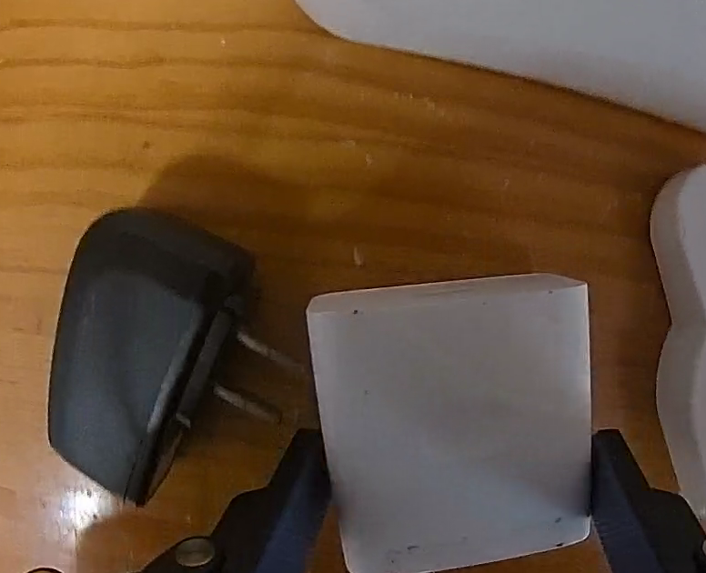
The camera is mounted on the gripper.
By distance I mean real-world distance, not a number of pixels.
Input: How far apart, point to point, are the spot at (95,267) and the spot at (420,341)? A rough figure will do. Tell me briefly.
Output: Straight line: 64 millimetres.
Input: I'm wondering how far the spot at (618,378) is from the spot at (606,96). A rough figure will do. Answer in a sentence.
Output: My estimate is 70 millimetres.
Input: Of the spot at (190,144) and the spot at (420,341), which is a longer way from the camera? Tell me briefly.
Output: the spot at (190,144)
Input: how far away is the spot at (601,449) from the camera in this shot
A rough figure will do. Tell me briefly.
Output: 96 millimetres or so.
Input: Nearer to camera: the spot at (618,378), or the spot at (95,267)? Answer in a sentence.
Output: It looks like the spot at (95,267) is nearer.
Input: Looking at this photo, what's the depth of the spot at (606,96)? A rough figure will do. Tell me briefly.
Output: Looks like 114 millimetres.
Input: In this picture, how far from the camera is the spot at (630,366)? A rough figure will do. Answer in a sentence.
Output: That's 128 millimetres.
